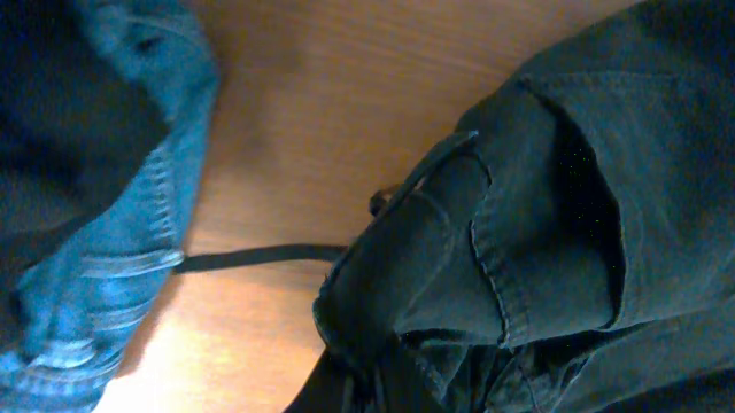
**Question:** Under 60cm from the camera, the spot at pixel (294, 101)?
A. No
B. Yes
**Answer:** B.

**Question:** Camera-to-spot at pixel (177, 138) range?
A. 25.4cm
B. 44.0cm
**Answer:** A.

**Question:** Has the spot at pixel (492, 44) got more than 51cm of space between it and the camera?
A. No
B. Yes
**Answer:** A.

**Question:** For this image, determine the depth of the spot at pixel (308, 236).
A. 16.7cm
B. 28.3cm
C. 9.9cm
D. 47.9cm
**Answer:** B.

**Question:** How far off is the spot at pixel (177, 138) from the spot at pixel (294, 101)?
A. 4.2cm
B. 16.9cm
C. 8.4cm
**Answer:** C.

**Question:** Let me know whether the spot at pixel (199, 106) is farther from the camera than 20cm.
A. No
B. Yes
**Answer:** B.

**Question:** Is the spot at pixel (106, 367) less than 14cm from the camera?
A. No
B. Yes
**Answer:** A.

